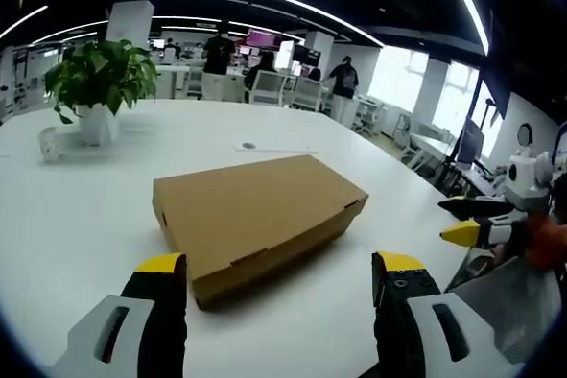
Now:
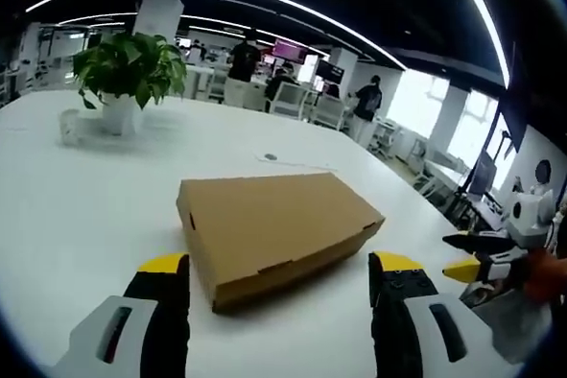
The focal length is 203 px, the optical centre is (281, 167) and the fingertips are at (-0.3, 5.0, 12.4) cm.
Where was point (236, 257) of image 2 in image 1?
[209, 250]
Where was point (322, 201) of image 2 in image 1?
[299, 184]
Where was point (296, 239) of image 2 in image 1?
[271, 225]
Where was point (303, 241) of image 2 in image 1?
[280, 227]
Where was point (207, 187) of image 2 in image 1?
[181, 183]
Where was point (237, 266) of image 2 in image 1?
[209, 259]
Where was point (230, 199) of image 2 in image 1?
[202, 191]
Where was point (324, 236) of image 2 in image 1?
[302, 220]
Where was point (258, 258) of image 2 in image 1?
[233, 249]
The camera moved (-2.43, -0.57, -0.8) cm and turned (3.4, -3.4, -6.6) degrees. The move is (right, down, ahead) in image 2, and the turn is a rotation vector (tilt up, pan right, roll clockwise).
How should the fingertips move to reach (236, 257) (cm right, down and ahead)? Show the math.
Match in image 1: (209, 250)
Lens distortion: too large to triangulate
Estimated depth ≈ 17.6 cm
Right of the camera ≈ -4.2 cm
Down from the camera ≈ 8.5 cm
Offset = (right, down, depth) - fingertips = (-4.2, 8.5, 17.6) - (-0.3, 5.0, 12.4) = (-3.9, 3.5, 5.2) cm
Would the fingertips close on that exact spot? no
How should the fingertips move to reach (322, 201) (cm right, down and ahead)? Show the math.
Match in image 1: (299, 184)
Lens distortion: too large to triangulate
Estimated depth ≈ 31.1 cm
Right of the camera ≈ 6.5 cm
Down from the camera ≈ 5.5 cm
Offset = (right, down, depth) - fingertips = (6.5, 5.5, 31.1) - (-0.3, 5.0, 12.4) = (6.8, 0.5, 18.7) cm
Would the fingertips close on that exact spot? no
